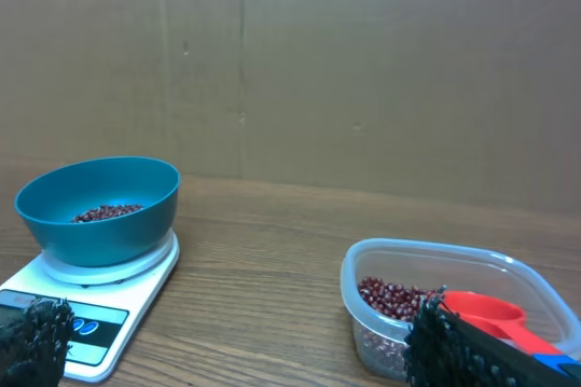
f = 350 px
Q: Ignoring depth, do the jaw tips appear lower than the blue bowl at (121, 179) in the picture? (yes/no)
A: yes
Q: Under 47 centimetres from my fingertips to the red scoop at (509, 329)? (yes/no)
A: yes
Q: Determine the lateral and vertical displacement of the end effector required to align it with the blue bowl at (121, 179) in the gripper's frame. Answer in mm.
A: left by 162 millimetres, then down by 103 millimetres
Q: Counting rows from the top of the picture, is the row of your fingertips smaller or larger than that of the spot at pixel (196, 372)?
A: smaller
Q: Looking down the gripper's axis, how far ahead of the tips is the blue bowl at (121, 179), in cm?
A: 34.9 centimetres
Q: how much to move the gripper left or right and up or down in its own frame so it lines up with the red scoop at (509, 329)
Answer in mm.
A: right by 181 millimetres, then down by 112 millimetres
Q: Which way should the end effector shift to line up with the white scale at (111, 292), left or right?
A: left
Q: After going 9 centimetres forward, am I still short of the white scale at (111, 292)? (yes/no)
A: yes
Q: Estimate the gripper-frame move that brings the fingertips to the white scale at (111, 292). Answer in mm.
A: left by 130 millimetres, then down by 159 millimetres, then forward by 196 millimetres
